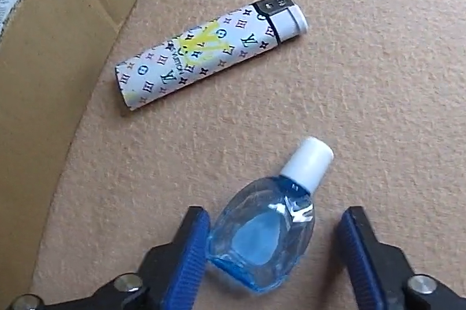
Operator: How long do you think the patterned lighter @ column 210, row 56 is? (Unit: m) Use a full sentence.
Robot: Based on the photo, the length of the patterned lighter @ column 210, row 56 is estimated at 0.081 m.
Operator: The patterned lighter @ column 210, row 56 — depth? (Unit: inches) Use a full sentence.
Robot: The patterned lighter @ column 210, row 56 has a depth from the camera of 5.4 in.
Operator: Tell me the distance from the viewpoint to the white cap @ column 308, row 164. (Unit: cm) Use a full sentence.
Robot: In camera coordinates, the white cap @ column 308, row 164 has a depth of 12.1 cm.
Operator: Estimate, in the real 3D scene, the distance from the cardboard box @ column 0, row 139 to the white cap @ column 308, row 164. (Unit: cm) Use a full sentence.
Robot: The straight-line distance between the cardboard box @ column 0, row 139 and the white cap @ column 308, row 164 is 10.6 cm.
